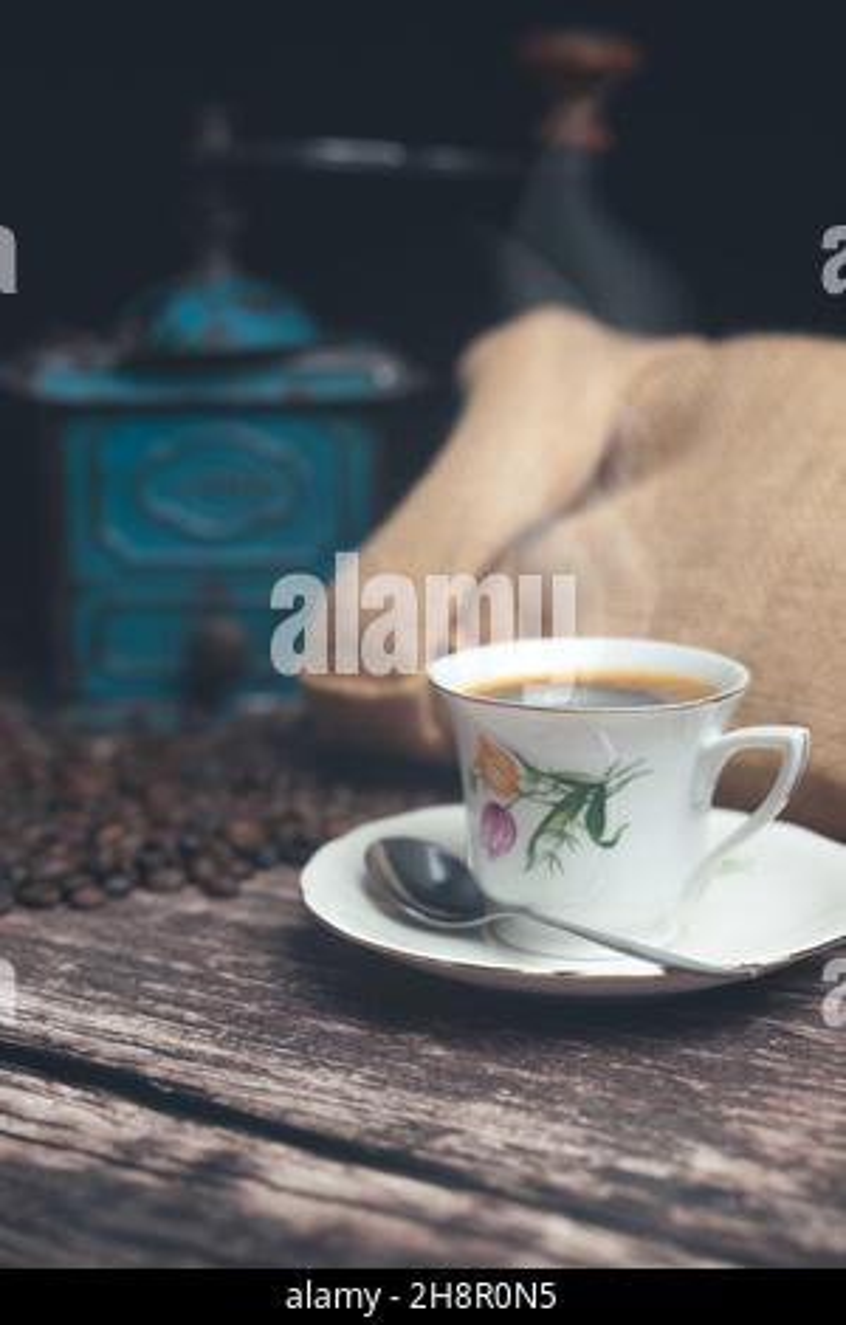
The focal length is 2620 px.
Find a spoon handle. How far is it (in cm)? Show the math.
Location: (630, 945)
Edges: (486, 917), (754, 974)
Span in the image = sqrt((754 - 486)^2 + (974 - 917)^2) = 274 px
True span ≈ 6.5 cm
Depth = focal length * true span / span in the image = 2620 * 6.5 / 274 = 62.2 cm
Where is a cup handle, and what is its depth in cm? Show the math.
Location: (771, 802)
Edges: (689, 900), (779, 728)
Span in the image = sqrt((779 - 689)^2 + (900 - 728)^2) = 194 px
True span ≈ 4.8 cm
Depth = focal length * true span / span in the image = 2620 * 4.8 / 194 = 64.8 cm
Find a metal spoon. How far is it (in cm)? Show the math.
Location: (469, 906)
Edges: (365, 858), (757, 974)
Span in the image = sqrt((757 - 365)^2 + (974 - 858)^2) = 409 px
True span ≈ 10.5 cm
Depth = focal length * true span / span in the image = 2620 * 10.5 / 409 = 67.3 cm
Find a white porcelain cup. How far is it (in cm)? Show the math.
Location: (602, 785)
Edges: (463, 782), (793, 785)
Span in the image = sqrt((793 - 463)^2 + (785 - 782)^2) = 330 px
True span ≈ 8.3 cm
Depth = focal length * true span / span in the image = 2620 * 8.3 / 330 = 65.9 cm
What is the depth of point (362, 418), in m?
0.942
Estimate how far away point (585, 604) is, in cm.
81.3
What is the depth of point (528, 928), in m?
0.662
